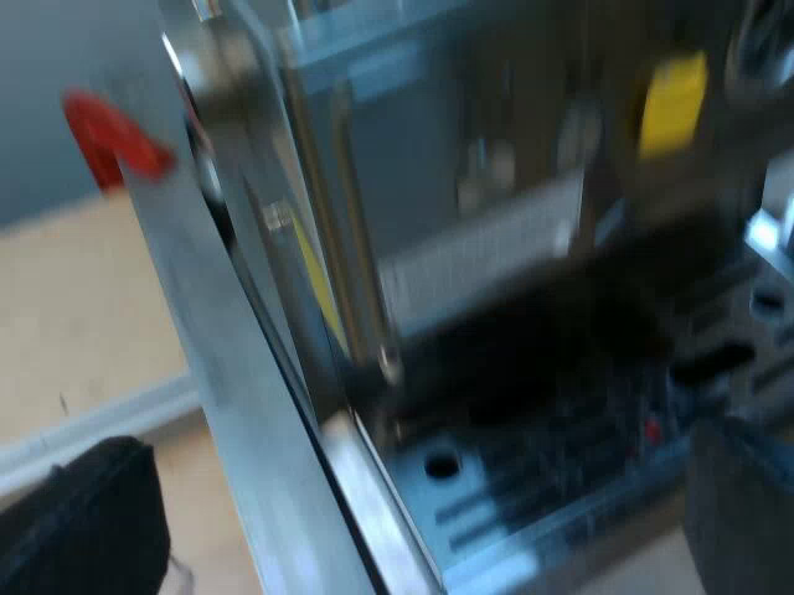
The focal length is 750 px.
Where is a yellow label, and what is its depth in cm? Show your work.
Position in the image: (674, 102)
Opposite edges: (663, 155), (682, 58)
Size in pixels = √((682 - 663)² + (155 - 58)²) = 99 px
Actual size ≈ 3.2 cm
Distance from the camera = focal length · actual size / size in pixels = 750 · 3.2 / 99 = 24.2 cm
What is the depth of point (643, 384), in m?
0.42
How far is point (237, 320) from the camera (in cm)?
48.9
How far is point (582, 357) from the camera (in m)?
0.44
